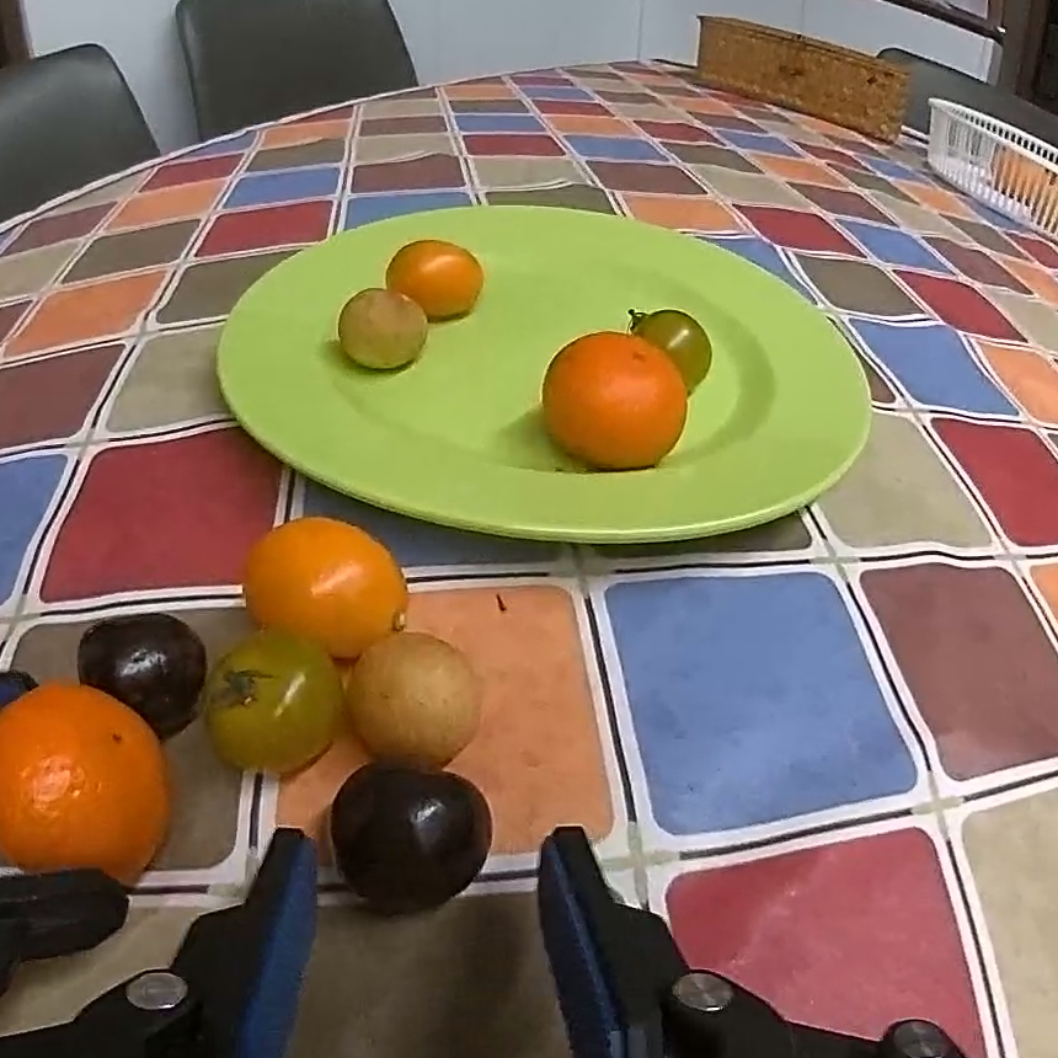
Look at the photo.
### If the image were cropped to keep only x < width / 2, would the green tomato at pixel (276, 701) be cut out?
No

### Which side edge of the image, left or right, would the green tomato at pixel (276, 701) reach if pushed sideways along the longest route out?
Right

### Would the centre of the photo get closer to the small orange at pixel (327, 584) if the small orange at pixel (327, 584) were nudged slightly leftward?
No

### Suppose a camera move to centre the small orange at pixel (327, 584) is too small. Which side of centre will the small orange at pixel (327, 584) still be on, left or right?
Left

